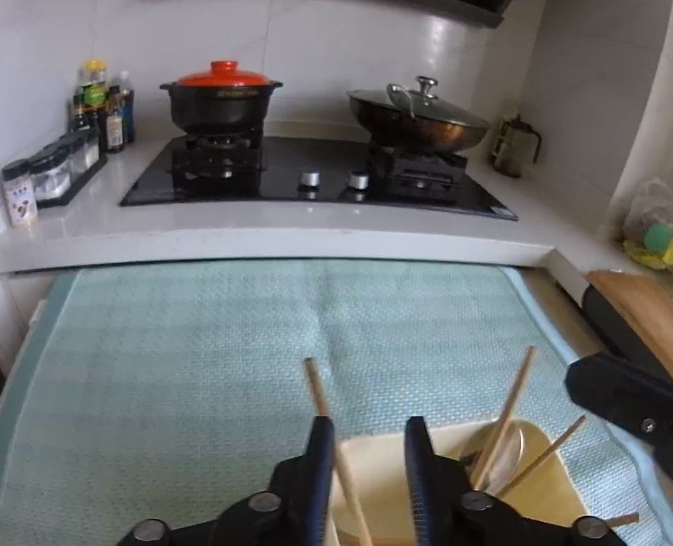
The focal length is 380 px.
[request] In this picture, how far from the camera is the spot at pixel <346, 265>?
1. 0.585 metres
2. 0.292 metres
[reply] 1
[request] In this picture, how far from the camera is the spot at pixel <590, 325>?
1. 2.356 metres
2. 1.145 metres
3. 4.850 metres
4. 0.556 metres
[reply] 4
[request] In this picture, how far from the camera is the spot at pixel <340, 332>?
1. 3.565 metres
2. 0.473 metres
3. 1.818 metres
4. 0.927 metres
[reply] 2
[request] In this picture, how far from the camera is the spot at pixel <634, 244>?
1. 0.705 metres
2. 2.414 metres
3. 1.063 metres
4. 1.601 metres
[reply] 1
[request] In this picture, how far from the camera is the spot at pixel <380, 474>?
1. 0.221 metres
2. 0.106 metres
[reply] 1
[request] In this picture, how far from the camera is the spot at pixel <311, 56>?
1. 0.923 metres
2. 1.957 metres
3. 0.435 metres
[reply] 1
